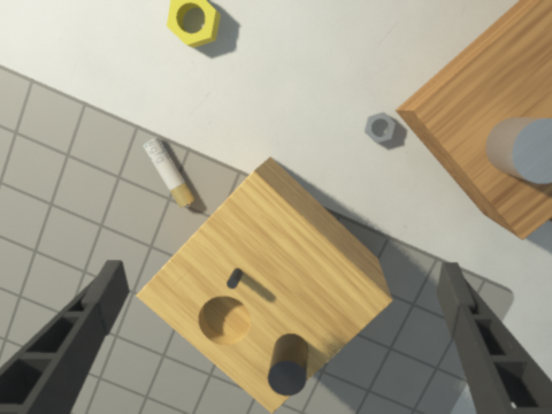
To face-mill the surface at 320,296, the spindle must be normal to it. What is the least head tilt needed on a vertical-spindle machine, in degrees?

Approx. 0 degrees.

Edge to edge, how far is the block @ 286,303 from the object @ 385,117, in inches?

Approx. 2.0 in.

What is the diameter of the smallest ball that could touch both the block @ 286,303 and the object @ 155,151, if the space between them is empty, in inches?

Approx. 0.6 in.

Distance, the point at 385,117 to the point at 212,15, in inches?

Approx. 4.5 in.

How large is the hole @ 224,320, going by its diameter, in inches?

Approx. 1.1 in.

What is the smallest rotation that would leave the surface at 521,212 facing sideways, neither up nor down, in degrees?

Approx. 90 degrees.

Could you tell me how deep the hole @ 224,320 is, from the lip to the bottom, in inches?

Approx. 0.4 in.

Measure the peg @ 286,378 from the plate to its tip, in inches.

Approx. 1.1 in.

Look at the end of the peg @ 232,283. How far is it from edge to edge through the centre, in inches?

Approx. 0.2 in.

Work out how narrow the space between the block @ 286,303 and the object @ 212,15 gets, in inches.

Approx. 3.0 in.

